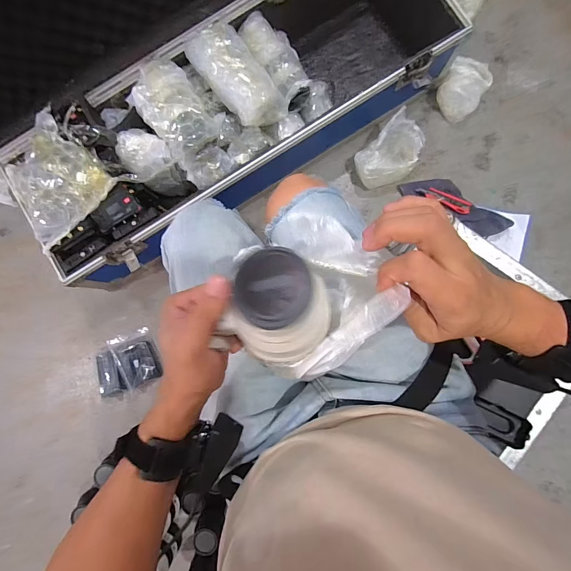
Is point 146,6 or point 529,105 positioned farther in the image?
point 529,105

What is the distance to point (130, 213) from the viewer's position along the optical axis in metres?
0.725

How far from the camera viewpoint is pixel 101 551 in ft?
0.852

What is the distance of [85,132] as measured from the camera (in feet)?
2.354

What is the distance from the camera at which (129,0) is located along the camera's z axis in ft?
2.274

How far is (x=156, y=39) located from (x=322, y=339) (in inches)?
34.60

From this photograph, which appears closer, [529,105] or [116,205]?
[116,205]

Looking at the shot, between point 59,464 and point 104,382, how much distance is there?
1.068ft

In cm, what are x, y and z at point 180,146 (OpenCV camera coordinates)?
(-23.6, -31.1, 71.9)

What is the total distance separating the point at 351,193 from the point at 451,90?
0.393 meters

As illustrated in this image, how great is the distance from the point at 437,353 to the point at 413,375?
4.2cm

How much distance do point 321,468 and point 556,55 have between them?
1.341 m

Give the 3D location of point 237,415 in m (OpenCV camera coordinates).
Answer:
(-0.056, 0.154, 0.381)

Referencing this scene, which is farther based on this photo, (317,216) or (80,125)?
(80,125)

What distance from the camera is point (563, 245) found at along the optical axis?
3.019ft

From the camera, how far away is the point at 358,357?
39.4 centimetres

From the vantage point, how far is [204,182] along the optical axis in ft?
2.544

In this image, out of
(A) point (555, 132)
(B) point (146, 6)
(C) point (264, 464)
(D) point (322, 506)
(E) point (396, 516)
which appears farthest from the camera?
(A) point (555, 132)

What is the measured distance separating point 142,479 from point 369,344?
267 millimetres

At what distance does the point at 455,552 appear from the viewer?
7.44 inches

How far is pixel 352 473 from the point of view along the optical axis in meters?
0.272

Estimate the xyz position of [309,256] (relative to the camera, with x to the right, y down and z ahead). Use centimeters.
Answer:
(1.8, -2.3, 24.9)

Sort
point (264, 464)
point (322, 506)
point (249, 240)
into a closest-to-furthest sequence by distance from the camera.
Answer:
1. point (322, 506)
2. point (264, 464)
3. point (249, 240)
